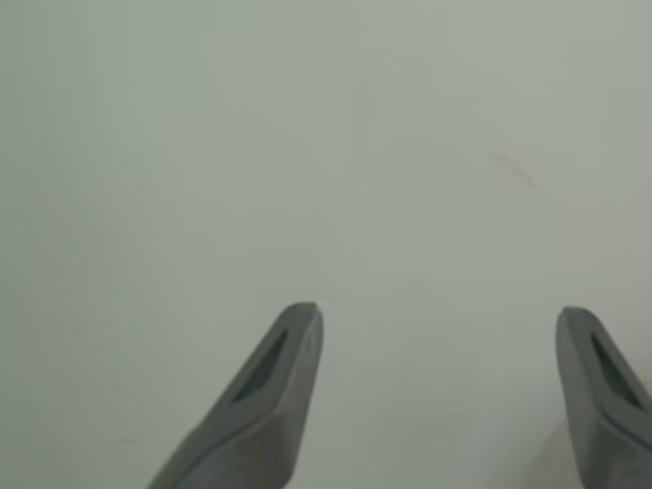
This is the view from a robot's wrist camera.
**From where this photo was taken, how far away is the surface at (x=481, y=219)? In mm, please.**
Its depth is about 445 mm.

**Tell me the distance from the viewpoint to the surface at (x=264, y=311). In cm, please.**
That's 50.7 cm.

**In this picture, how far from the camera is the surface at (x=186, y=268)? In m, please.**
It's roughly 0.506 m from the lens.

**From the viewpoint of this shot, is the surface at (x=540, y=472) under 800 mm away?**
Yes.

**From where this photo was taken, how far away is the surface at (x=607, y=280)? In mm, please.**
That's 441 mm.

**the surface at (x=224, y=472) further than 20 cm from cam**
No.

